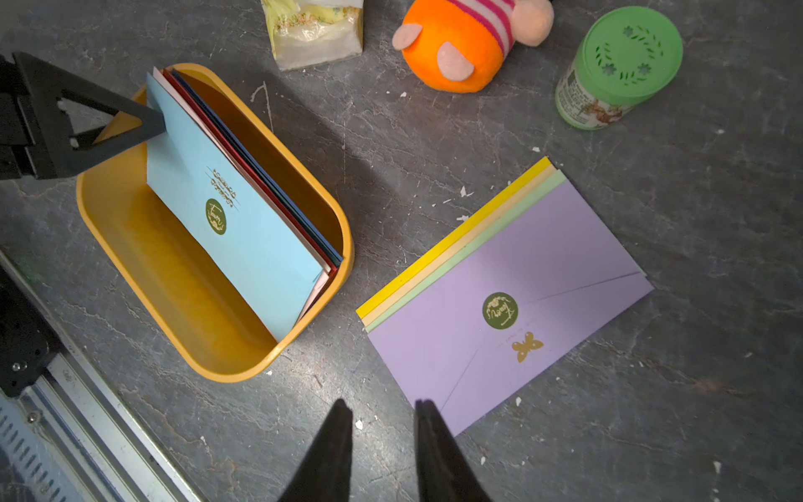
distance left right from fingers to the light blue envelope at <243, 230>?
[A] 12.2cm to the left
[B] 12.2cm to the right
Answer:
A
The lilac envelope at <520, 277>: left or right of the hand?
[A] right
[B] left
Answer:
A
In this wrist-cam shot, is the mustard storage box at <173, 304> on the left or the right side of the fingers?
[A] left
[B] right
Answer:
A
How far is the light blue envelope at <243, 230> beyond where the jaws currently end, along the gripper axis?
[A] 15.3cm
[B] 29.7cm
Answer:
A
Approach-axis distance from fingertips to the lilac envelope at <520, 277>, please.
[A] 15.4cm
[B] 3.8cm
[C] 9.6cm
[D] 6.0cm
Answer:
A
